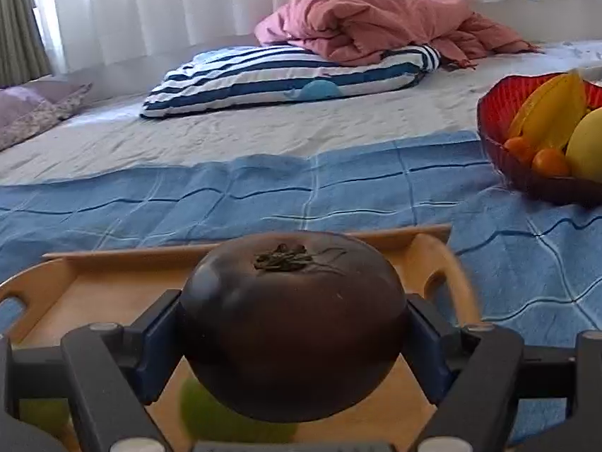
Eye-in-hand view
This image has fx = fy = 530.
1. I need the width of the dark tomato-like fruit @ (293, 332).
My estimate is 2.1 in.
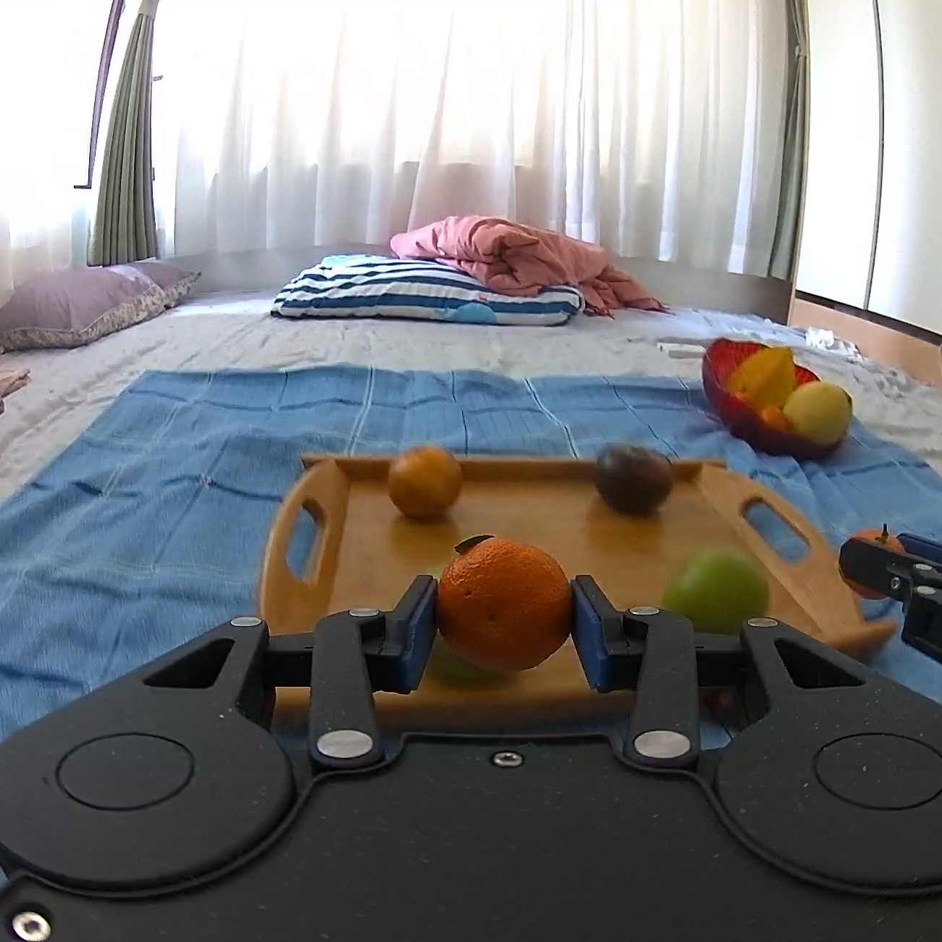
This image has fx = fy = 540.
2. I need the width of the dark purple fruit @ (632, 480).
My estimate is 2.4 in.
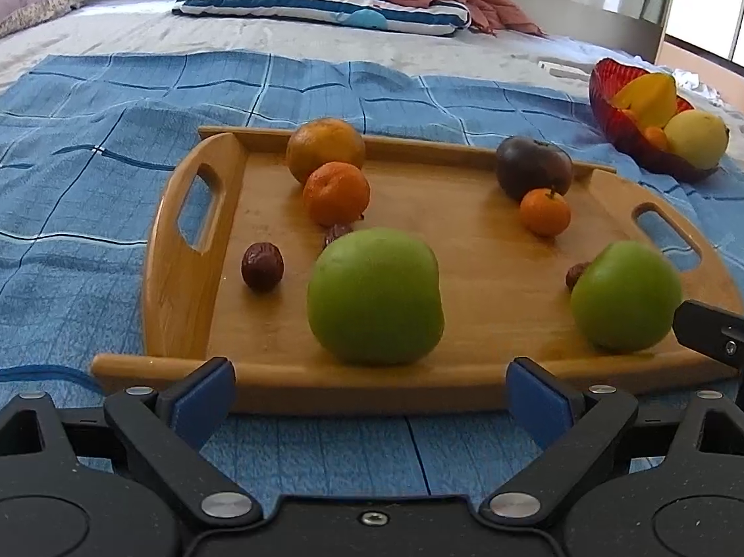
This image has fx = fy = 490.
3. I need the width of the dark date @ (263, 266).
My estimate is 0.9 in.
